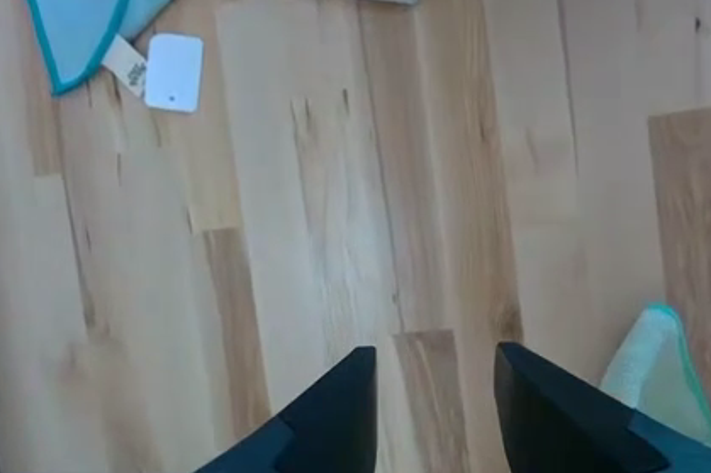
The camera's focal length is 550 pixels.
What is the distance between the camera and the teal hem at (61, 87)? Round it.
38 cm

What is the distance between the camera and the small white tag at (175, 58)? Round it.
37 cm

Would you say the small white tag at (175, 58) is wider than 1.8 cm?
yes

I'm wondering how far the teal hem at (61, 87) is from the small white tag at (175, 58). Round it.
9 cm

